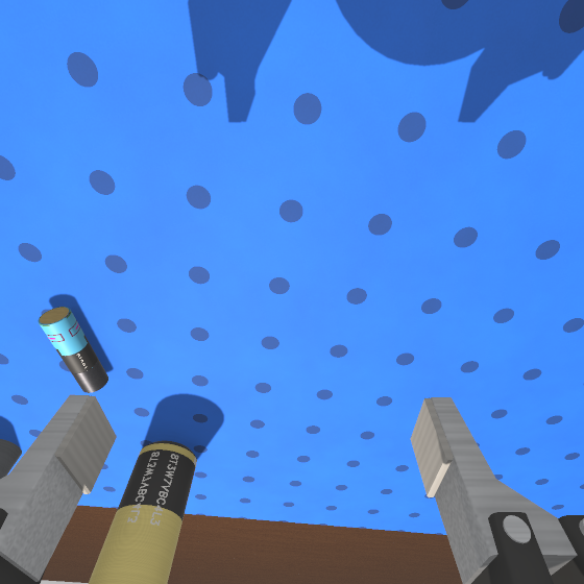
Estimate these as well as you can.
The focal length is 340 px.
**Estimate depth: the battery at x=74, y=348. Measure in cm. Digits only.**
22.2

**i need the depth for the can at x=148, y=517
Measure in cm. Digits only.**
25.8

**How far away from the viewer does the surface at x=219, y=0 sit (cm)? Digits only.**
13.2

